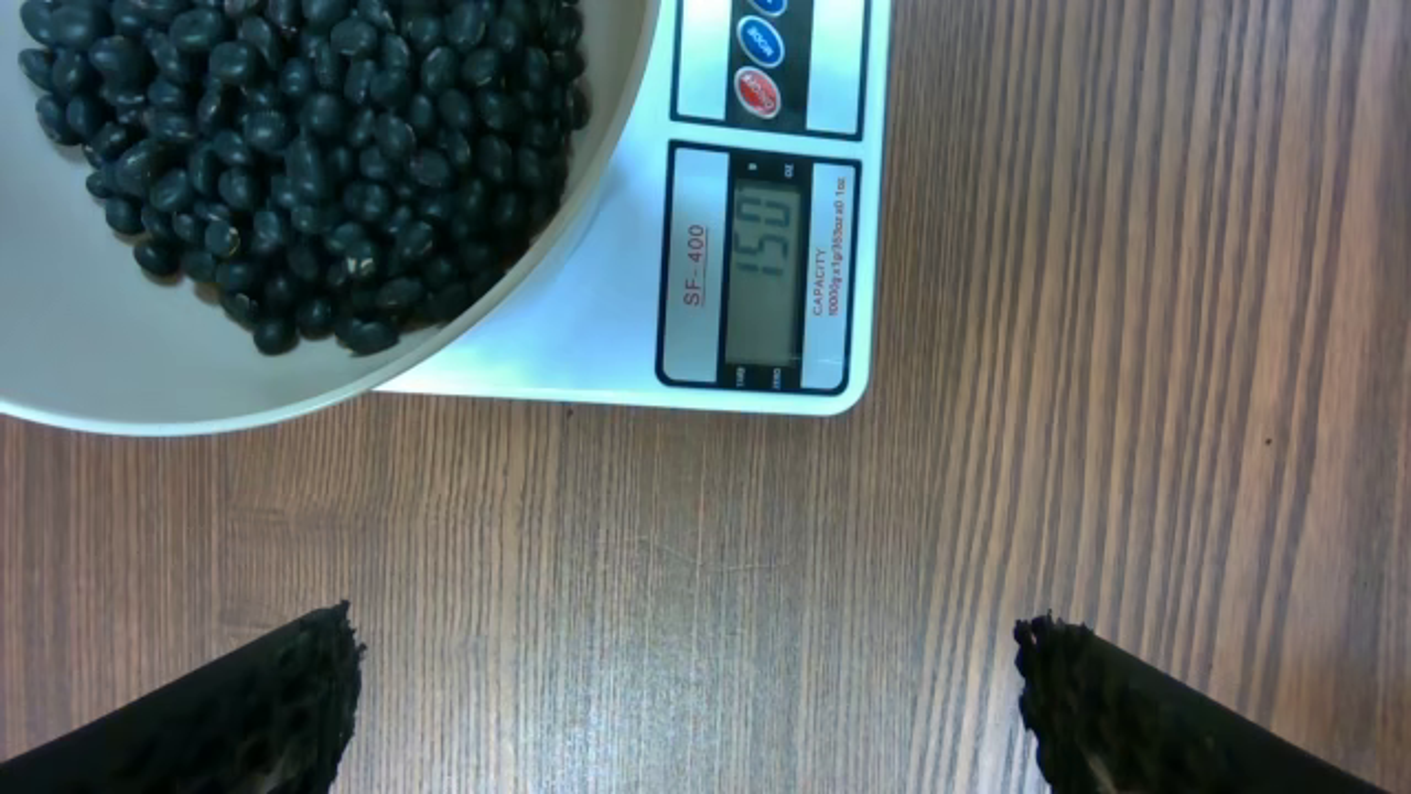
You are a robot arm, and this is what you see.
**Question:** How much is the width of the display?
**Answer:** 1.9 cm

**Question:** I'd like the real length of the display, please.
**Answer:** 5.1 cm

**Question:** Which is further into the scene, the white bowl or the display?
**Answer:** the display

